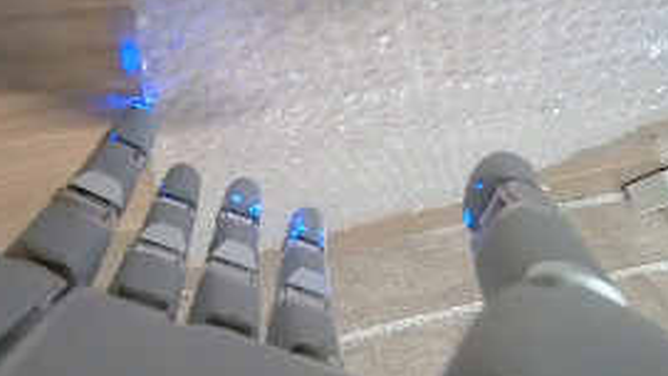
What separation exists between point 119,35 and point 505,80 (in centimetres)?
18.1

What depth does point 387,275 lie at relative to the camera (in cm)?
76.4

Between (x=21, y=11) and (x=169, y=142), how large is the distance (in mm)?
88

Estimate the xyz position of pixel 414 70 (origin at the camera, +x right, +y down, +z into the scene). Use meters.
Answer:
(0.031, -0.043, 0.225)

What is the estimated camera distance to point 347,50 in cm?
19.0

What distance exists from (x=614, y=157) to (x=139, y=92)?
0.569m

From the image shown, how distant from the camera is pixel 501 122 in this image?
1.105ft

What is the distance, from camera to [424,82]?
0.790ft

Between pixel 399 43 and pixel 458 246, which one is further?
pixel 458 246

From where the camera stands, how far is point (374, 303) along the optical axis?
74.9 centimetres

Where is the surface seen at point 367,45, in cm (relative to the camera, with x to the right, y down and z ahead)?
(1.0, -4.5, 19.3)

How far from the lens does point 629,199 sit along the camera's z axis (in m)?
0.912

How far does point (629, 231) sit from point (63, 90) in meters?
0.919

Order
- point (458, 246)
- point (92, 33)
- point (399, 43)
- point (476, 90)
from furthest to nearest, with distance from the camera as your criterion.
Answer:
point (458, 246) → point (476, 90) → point (399, 43) → point (92, 33)

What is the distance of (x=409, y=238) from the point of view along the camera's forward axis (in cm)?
78.4

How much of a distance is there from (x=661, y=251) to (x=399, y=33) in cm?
88.0

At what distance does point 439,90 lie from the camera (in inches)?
9.95

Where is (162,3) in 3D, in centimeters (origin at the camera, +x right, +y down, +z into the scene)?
(-4.6, -4.5, 14.3)

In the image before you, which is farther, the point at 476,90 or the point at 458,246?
the point at 458,246

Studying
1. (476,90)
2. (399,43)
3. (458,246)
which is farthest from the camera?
(458,246)

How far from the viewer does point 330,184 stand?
35.4 cm
